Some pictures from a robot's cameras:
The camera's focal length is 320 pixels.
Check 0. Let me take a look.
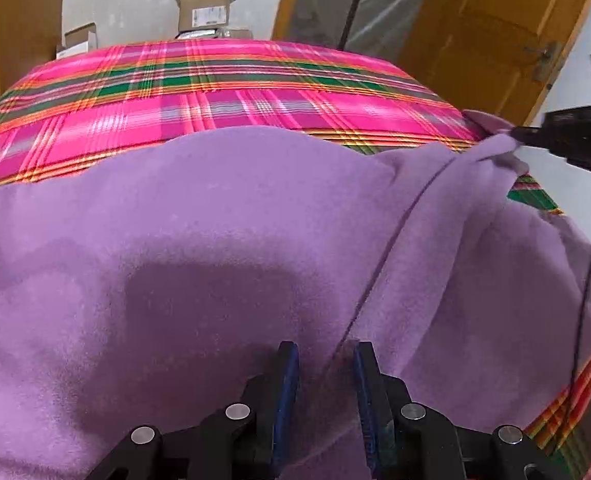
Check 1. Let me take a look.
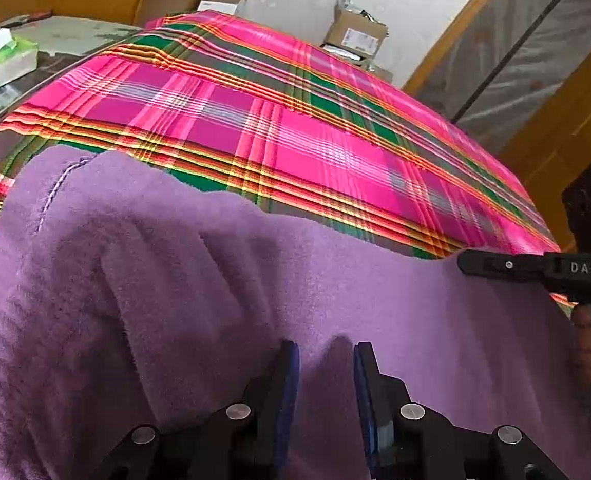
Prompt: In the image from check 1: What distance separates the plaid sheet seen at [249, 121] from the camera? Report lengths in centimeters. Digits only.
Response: 23.8

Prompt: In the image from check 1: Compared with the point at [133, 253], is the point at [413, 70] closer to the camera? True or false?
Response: False.

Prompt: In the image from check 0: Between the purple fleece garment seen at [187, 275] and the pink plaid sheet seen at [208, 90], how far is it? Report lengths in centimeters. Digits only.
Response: 26.8

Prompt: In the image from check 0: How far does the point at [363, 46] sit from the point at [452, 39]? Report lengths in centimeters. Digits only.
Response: 55.8

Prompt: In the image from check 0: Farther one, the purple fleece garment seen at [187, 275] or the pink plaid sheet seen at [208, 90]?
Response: pink plaid sheet

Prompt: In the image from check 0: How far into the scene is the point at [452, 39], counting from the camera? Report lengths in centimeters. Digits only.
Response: 118.0

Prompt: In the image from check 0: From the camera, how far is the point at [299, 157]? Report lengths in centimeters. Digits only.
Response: 18.6

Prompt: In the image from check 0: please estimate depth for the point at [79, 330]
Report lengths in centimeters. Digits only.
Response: 10.0

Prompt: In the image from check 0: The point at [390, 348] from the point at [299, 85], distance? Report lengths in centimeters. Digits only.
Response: 34.9

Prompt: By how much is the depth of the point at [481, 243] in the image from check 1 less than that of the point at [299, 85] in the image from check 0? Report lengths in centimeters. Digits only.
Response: 8.7

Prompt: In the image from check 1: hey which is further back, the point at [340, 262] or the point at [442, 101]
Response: point at [442, 101]

